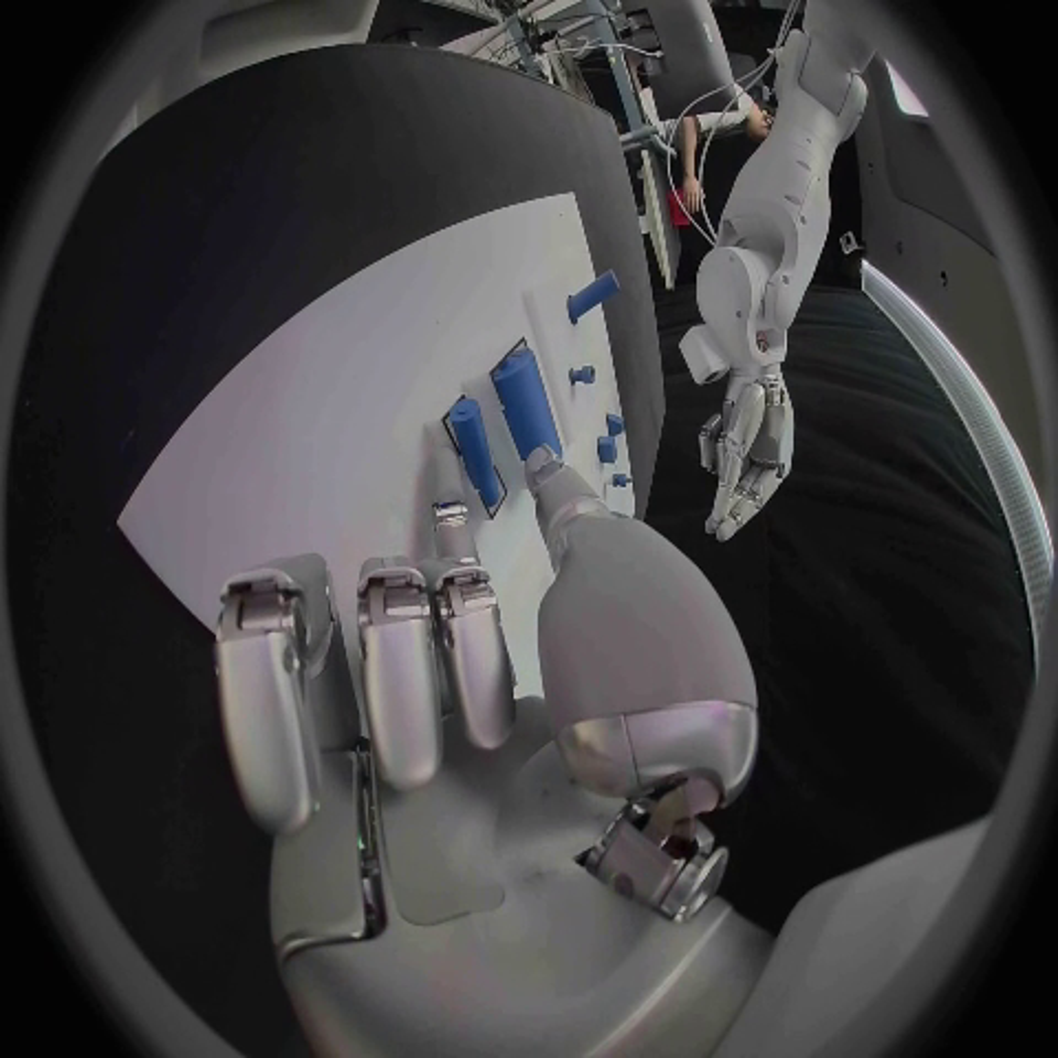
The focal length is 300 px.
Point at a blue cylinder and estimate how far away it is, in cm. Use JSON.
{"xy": [519, 384], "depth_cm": 14.7}
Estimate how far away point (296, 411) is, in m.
0.09
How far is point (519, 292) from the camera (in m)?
0.18
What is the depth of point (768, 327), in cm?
21.0
